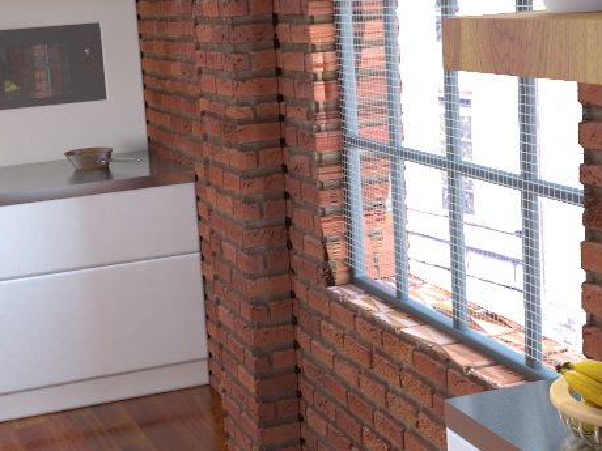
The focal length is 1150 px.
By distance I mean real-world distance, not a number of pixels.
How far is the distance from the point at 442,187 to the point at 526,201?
6.07 m

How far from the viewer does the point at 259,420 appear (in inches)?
140

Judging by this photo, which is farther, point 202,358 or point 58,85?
point 58,85

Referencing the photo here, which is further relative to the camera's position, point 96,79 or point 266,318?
point 96,79

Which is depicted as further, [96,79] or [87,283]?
[96,79]

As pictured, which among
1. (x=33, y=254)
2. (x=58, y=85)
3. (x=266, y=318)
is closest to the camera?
(x=266, y=318)

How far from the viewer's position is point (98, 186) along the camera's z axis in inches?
168

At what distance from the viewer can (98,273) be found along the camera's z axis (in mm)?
4316

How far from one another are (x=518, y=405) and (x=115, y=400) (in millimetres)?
2845

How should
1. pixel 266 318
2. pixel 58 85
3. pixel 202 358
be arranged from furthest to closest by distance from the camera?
1. pixel 58 85
2. pixel 202 358
3. pixel 266 318

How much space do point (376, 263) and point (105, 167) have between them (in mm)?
1850

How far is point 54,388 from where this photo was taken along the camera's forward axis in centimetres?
435

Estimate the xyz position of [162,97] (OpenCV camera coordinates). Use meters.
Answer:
(-0.57, -0.53, 4.69)

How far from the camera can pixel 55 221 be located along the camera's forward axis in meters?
4.22

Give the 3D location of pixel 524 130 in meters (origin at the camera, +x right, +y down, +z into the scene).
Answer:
(0.45, -0.19, 2.34)

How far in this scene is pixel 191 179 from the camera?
4.39 meters

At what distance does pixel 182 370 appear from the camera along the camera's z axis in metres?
4.53

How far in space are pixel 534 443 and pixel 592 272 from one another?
18.6 inches

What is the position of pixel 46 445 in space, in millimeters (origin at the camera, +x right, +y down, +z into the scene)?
(-899, 775, 4057)

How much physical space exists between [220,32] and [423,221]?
5.42 m

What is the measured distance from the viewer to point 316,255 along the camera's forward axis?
3292 mm

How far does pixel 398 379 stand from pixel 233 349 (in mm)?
948

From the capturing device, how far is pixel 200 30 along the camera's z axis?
3.59 m
